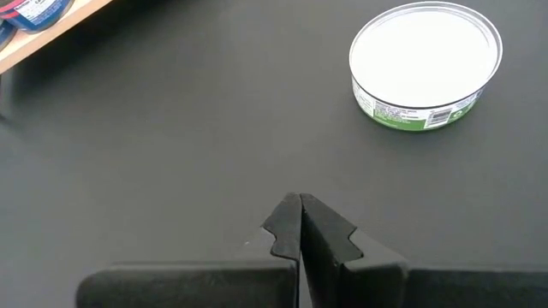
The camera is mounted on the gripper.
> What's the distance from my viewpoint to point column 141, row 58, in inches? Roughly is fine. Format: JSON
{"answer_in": 13}
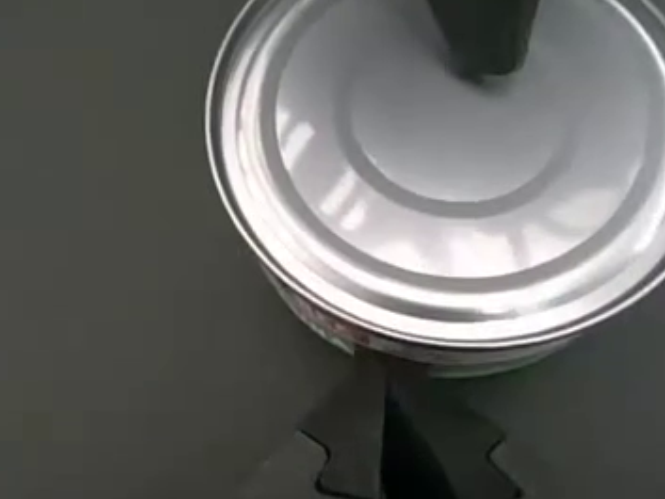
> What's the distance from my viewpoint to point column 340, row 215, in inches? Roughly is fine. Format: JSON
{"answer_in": 4}
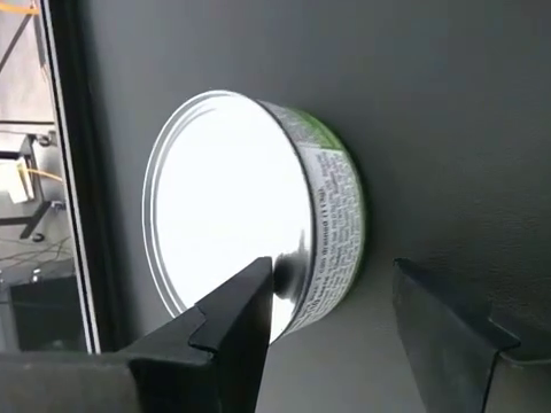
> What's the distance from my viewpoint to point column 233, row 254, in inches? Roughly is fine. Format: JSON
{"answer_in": 5}
